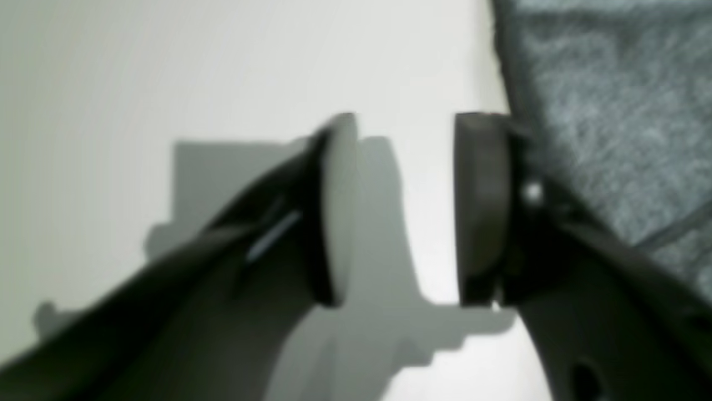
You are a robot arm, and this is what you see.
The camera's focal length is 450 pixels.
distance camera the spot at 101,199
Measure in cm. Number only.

19.2

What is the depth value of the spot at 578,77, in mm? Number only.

188

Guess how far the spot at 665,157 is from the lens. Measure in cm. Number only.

17.7

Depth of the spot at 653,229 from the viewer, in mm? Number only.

175

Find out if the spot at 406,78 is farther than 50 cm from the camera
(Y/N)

N

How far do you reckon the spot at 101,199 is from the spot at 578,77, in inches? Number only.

8.0

